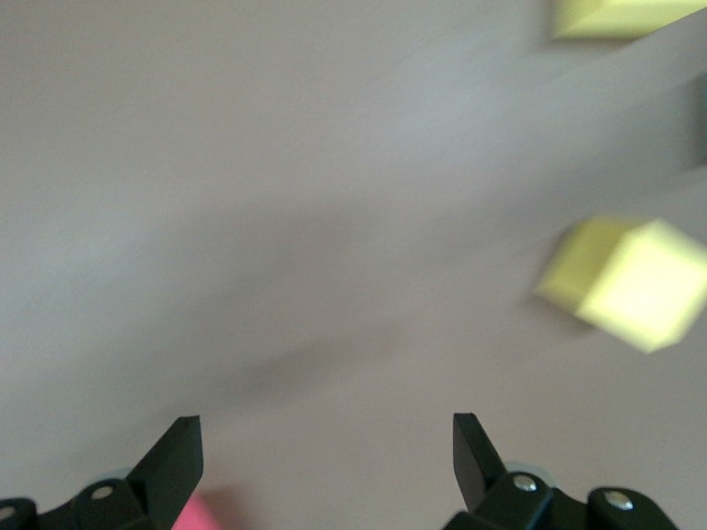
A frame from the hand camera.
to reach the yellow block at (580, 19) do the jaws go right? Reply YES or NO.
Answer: YES.
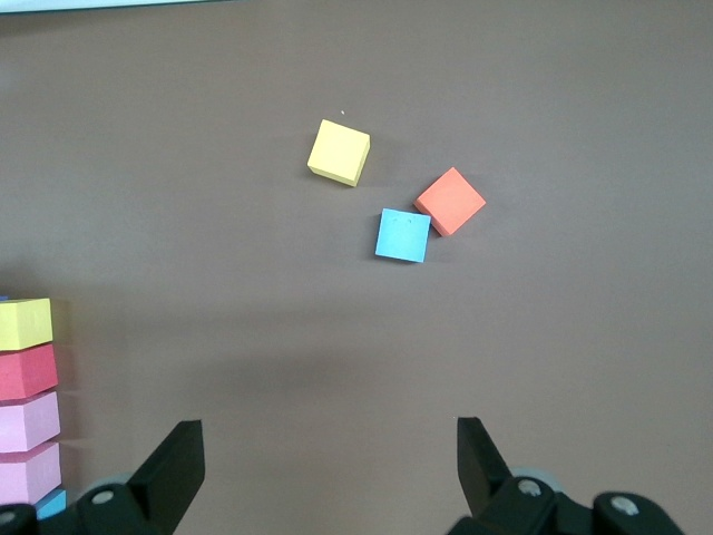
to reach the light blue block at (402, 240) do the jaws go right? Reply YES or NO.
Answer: YES.
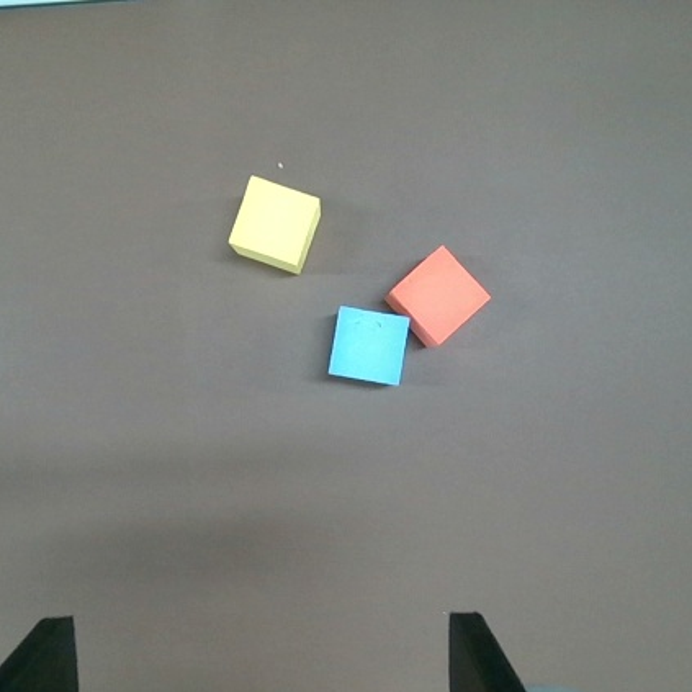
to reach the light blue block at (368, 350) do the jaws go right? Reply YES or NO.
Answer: YES.
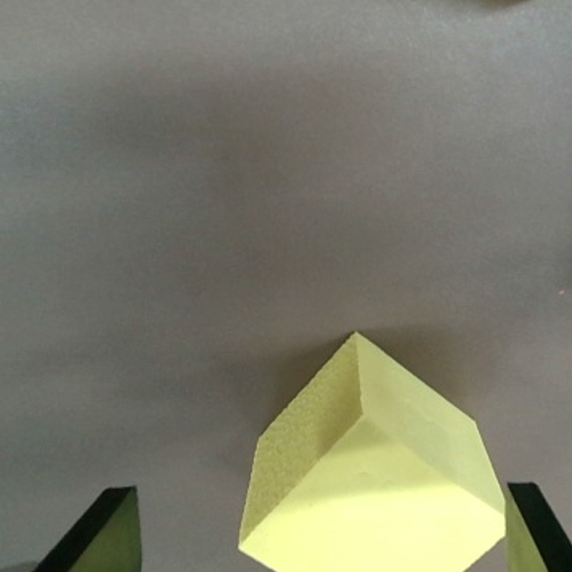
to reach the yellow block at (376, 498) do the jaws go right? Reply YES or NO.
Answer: YES.
